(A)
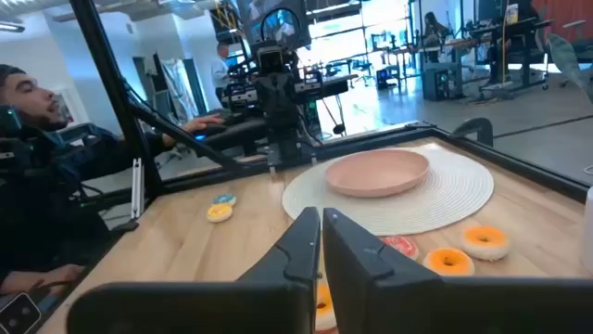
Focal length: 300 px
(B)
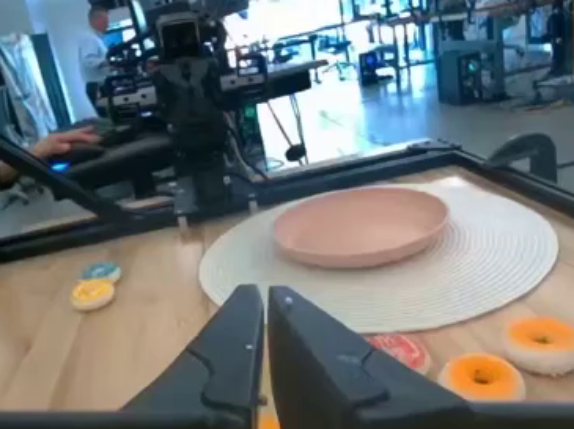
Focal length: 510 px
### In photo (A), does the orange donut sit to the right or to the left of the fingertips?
Right.

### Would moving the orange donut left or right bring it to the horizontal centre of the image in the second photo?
Left.

